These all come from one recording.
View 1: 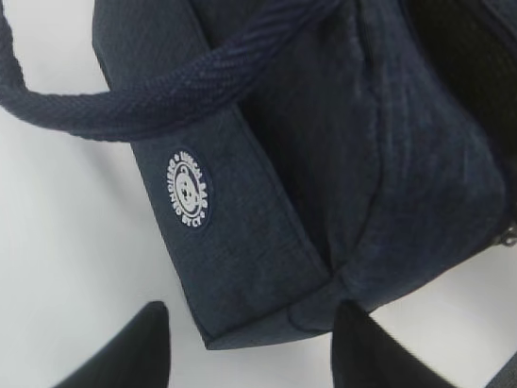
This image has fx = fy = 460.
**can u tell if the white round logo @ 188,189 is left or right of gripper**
left

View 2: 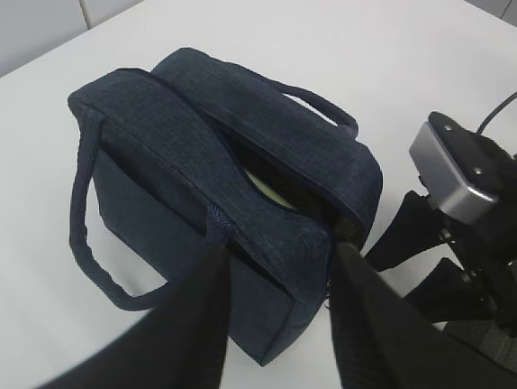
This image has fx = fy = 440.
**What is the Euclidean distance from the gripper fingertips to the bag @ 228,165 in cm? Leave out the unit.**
17.4

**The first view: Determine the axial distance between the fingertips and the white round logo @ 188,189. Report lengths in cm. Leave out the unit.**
9.6

